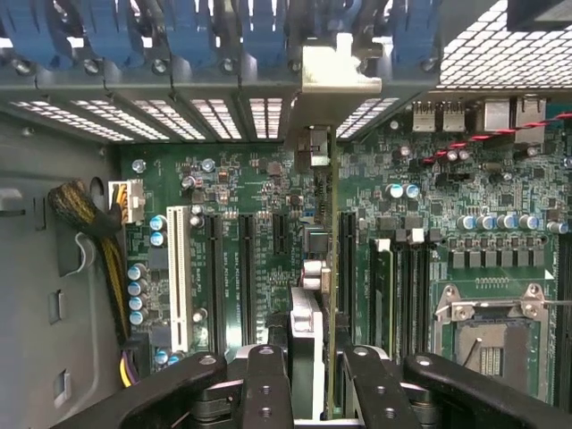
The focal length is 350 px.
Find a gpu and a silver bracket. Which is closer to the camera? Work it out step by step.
Gpu: at (309, 340), depth: about 12.3 cm
Silver bracket: at (332, 72), depth: about 10.3 cm
Comparison: 10.3 < 12.3
Answer: silver bracket
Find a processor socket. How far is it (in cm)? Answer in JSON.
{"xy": [486, 334], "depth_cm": 22.3}
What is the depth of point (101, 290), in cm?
19.8
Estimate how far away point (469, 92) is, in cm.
18.2
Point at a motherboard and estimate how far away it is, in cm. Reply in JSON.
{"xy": [231, 178], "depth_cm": 21.4}
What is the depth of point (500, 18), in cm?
10.9
